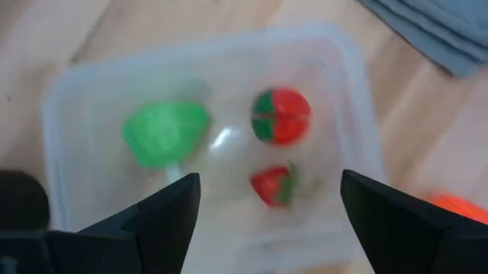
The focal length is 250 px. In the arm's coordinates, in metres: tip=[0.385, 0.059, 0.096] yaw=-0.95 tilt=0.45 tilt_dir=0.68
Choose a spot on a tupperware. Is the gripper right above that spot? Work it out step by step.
Tupperware: pixel (213, 62)
Going straight down, the gripper lands at: (263, 175)
Offset right in the image ≈ -0.042 m
Offset up in the image ≈ 0.099 m
Image right, in the arm's axes = (cos(yaw), sin(yaw)) = (cos(-0.95), sin(-0.95)) = (0.582, -0.813)
Image up, in the arm's axes = (-sin(yaw), cos(yaw)) = (0.813, 0.582)
Move = offset right × image right + offset up × image up = -0.042 × (0.582, -0.813) + 0.099 × (0.813, 0.582) = (0.056, 0.092) m
Goal = tip + move = (0.385, 0.059) + (0.056, 0.092) = (0.441, 0.151) m
Distance to move = √(0.056² + 0.092²) = 0.108 m
Lined up (within 0.02 m)? 0.108 ≥ 0.02, so no
